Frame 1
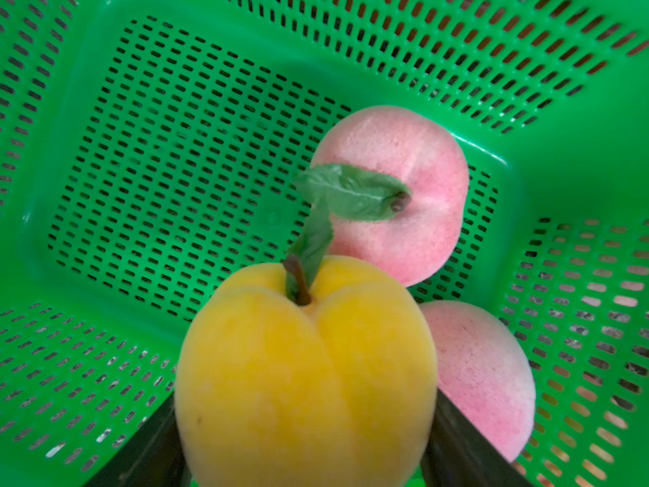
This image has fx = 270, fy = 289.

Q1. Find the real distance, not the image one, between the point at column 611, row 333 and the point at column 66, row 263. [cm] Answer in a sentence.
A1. That's roughly 31.0 centimetres.

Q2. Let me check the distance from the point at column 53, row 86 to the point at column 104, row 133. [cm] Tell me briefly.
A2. About 3.3 centimetres, straight-line.

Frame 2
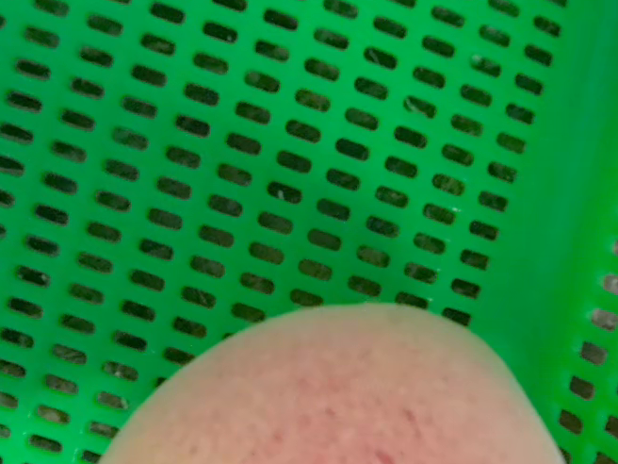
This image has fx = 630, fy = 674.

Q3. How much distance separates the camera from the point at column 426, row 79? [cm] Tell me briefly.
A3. Roughly 14.7 centimetres from the viewpoint.

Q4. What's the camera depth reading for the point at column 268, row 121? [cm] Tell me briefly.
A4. 14.4 centimetres or so.

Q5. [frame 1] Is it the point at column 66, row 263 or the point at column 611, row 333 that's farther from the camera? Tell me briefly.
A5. the point at column 66, row 263

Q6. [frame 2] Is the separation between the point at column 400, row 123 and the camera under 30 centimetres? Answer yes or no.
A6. yes

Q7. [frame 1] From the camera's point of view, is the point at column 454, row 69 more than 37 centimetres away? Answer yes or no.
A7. no

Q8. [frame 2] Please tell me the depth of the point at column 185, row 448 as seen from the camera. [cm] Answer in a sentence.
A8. That's 7.3 centimetres.

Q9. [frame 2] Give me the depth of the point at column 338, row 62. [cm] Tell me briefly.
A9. Estimated at 14.1 centimetres.

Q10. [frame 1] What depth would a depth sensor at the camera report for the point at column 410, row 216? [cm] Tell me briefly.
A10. Maybe 11.7 centimetres.

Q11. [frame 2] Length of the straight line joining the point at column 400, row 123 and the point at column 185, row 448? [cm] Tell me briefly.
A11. About 9.1 centimetres apart.

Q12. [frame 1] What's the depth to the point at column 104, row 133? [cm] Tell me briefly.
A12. Estimated at 17.0 centimetres.

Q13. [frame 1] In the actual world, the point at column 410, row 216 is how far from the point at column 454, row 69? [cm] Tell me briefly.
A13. roughly 9.4 centimetres

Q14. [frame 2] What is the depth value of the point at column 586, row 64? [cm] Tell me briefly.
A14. Somewhere near 14.7 centimetres.

